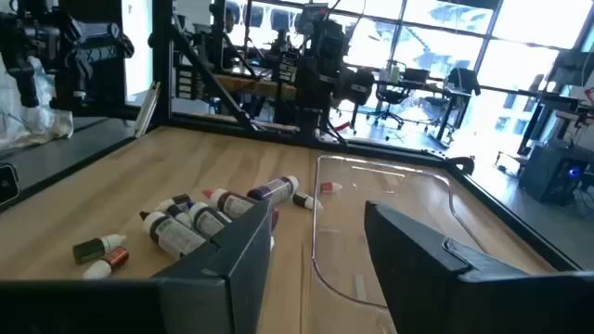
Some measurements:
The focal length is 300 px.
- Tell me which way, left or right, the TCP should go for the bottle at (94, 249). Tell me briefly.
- Left, I think.
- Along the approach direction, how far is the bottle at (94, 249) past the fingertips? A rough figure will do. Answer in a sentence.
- It's 0.16 m.
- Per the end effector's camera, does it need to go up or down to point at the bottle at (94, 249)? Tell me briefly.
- Direction: down.
